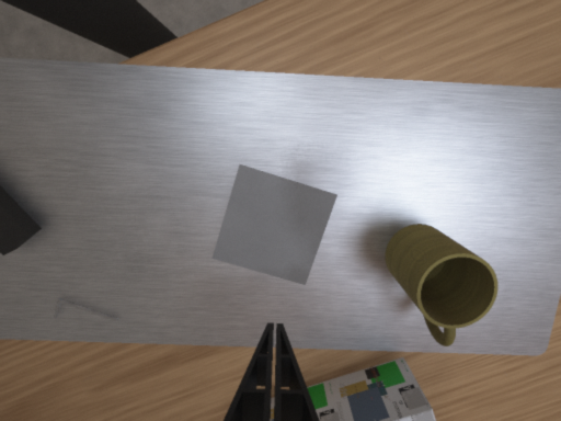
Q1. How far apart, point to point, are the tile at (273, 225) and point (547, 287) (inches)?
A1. around 12.0 inches

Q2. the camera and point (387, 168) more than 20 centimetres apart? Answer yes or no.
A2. yes

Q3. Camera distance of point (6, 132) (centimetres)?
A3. around 35.0 centimetres

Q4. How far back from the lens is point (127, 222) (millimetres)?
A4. around 373 millimetres

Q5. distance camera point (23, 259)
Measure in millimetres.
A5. around 380 millimetres

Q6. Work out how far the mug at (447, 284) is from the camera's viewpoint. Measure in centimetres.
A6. around 36.6 centimetres

